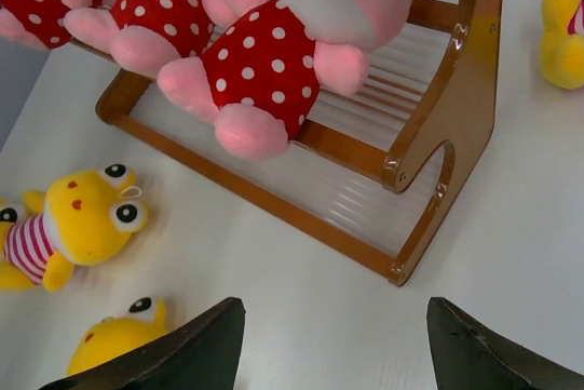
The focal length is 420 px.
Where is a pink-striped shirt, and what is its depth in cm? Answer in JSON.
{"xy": [29, 249], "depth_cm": 48.9}
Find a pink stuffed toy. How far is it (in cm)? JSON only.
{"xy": [298, 41], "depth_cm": 26.5}
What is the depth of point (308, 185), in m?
0.477
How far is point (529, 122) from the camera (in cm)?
42.8
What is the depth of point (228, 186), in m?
0.492
